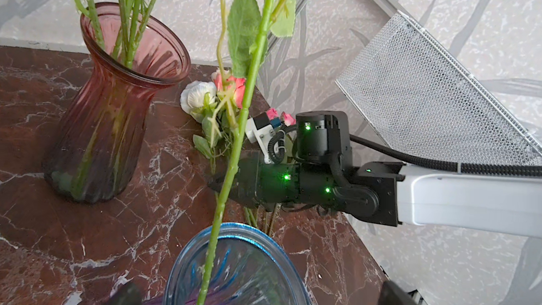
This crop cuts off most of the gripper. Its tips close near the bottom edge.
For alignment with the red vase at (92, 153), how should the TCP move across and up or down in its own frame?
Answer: Move 18.7 cm to the left and 6.9 cm down.
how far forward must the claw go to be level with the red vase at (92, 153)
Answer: 21.1 cm ahead.
